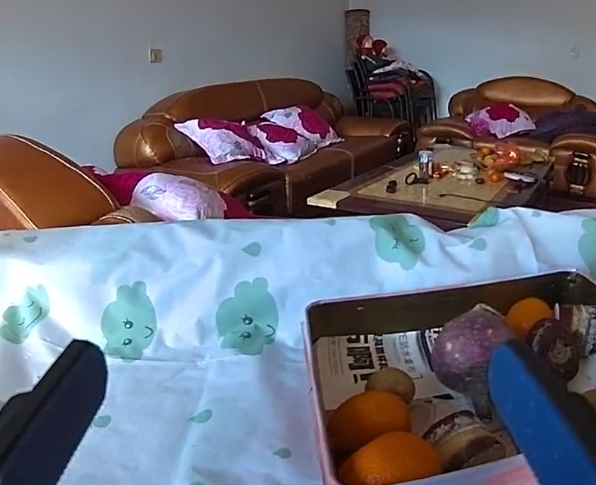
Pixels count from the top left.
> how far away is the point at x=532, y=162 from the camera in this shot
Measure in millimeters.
The depth of the point at x=532, y=162 is 2131 millimeters.
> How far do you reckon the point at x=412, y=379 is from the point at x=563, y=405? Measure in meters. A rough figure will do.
The segment joining the point at x=412, y=379 and the point at x=563, y=405 has a length of 0.19 meters.
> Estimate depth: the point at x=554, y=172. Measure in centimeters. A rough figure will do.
From the lens, the point at x=554, y=172 is about 292 centimeters away.
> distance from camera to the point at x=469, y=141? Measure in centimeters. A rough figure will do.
The point at x=469, y=141 has a depth from the camera of 329 centimeters.
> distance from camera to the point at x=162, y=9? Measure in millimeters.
From the lens, the point at x=162, y=9 is about 2660 millimeters away.
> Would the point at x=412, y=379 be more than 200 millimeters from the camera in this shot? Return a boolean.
True
